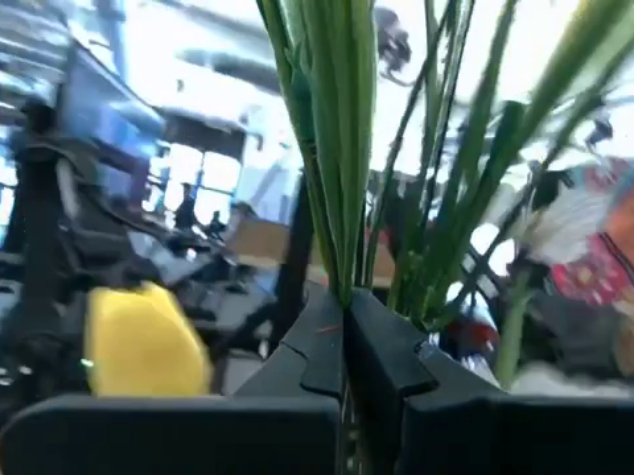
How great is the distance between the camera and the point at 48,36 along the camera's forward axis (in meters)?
3.458

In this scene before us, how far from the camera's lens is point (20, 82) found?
343.6cm

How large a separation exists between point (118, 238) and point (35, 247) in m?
0.090

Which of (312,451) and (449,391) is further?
(449,391)

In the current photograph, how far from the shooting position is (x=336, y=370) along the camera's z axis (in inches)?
2.61

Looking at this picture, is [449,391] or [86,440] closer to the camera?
[86,440]

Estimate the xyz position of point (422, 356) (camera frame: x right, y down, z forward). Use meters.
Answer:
(0.017, 0.019, 0.070)

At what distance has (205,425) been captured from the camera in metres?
0.034

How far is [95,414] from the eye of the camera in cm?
3.4

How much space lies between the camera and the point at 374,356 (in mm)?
75

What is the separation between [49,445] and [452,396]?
0.152 ft

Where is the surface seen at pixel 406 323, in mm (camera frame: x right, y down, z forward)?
(17, 17, 85)

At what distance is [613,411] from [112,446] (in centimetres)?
4.1

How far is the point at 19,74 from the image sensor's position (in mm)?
3435

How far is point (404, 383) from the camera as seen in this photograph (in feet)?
0.208

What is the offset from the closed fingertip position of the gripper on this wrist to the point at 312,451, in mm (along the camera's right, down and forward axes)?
(-7, -2, -75)

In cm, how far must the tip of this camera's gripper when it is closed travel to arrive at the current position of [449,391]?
5.2

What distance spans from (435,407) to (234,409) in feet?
0.100

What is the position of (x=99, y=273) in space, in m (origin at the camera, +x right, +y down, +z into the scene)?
(-0.234, 0.039, 0.450)

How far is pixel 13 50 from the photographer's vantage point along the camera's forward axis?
134.43 inches
